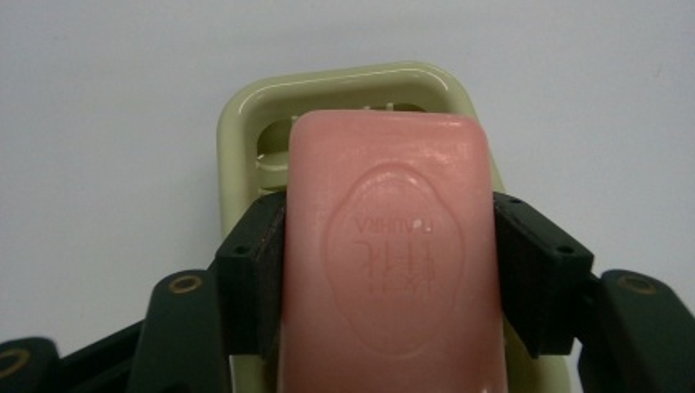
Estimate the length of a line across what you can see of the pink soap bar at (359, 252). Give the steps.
Actual size ≈ 4.5 cm
Edges: (286, 252), (494, 252)
Size in the image = 494 - 286 = 208 px
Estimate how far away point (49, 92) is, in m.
0.148
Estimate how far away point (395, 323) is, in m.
0.071
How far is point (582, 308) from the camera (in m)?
0.067
